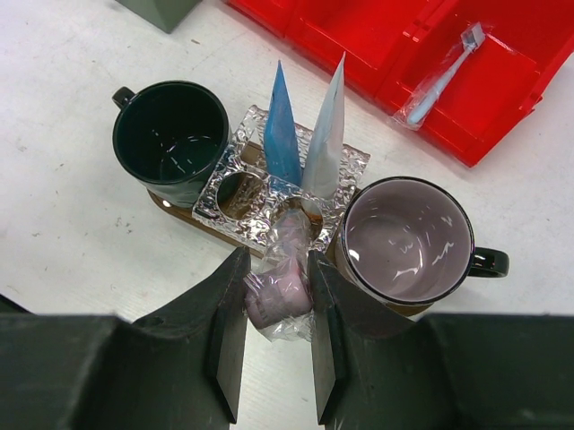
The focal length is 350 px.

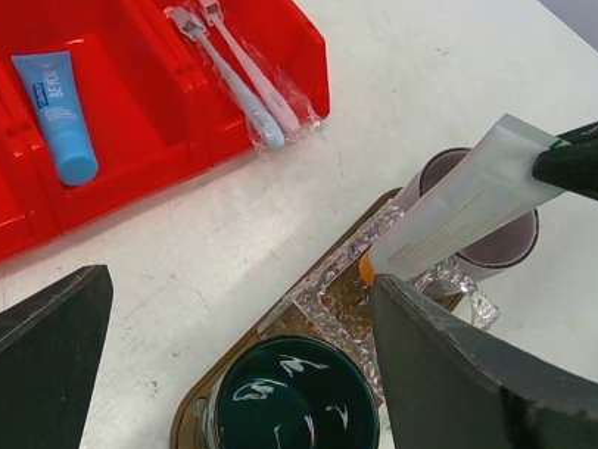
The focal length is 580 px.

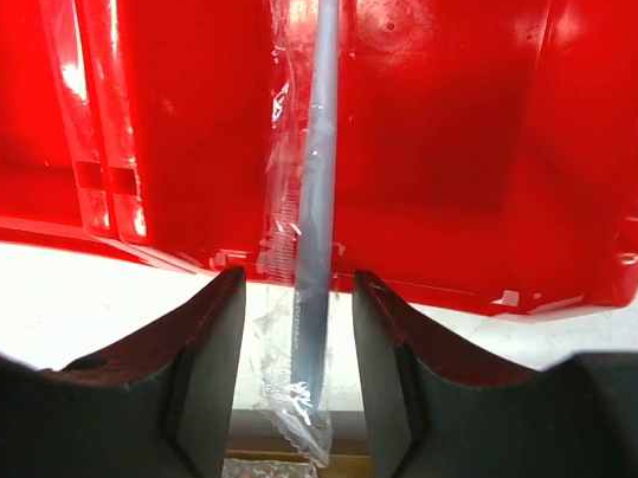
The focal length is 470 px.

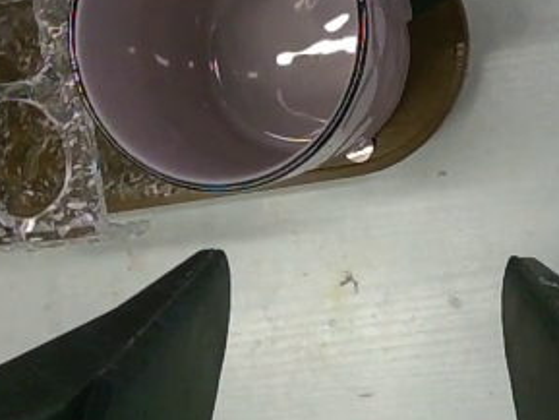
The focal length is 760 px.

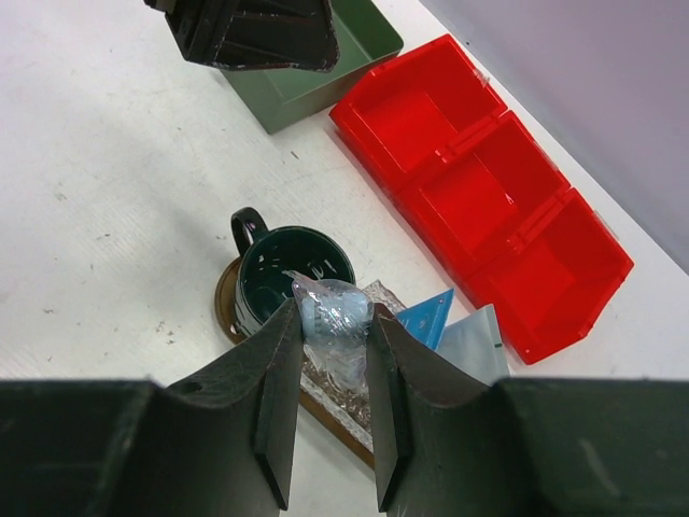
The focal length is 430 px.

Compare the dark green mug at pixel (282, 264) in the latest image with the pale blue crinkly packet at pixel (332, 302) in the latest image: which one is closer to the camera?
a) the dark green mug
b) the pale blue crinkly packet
b)
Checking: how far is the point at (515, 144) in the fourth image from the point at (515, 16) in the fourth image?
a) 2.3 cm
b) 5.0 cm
b)
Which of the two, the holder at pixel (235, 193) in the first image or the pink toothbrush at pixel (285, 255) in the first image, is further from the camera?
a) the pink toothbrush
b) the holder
b)
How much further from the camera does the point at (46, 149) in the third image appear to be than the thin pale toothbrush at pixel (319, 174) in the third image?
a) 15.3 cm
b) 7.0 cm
b)
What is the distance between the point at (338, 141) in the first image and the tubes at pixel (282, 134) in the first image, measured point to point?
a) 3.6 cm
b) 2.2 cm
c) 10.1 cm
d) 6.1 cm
a)
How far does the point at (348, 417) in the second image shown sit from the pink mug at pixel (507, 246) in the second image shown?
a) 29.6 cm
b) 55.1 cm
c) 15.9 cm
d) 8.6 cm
c)
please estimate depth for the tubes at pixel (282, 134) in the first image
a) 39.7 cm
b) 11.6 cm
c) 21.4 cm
c)
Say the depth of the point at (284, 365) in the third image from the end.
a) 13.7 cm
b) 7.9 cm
a)
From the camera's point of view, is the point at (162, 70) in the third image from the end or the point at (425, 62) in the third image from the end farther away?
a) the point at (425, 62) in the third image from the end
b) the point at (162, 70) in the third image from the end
a)
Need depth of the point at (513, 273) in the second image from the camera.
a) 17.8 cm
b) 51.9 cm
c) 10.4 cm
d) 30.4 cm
b)
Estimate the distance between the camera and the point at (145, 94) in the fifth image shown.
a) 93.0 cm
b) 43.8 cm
b)
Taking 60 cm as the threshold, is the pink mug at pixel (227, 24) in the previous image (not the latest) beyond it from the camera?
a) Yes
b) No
b)
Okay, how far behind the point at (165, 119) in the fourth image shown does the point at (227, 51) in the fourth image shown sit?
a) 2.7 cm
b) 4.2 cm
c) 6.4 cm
b)
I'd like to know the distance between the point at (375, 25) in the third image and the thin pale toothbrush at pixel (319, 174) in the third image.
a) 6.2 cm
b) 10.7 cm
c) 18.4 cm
a)
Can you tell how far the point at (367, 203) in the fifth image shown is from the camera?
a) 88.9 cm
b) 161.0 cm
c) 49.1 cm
c)
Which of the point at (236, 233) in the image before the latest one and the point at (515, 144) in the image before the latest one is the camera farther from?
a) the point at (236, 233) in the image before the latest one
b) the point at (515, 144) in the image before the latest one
a)
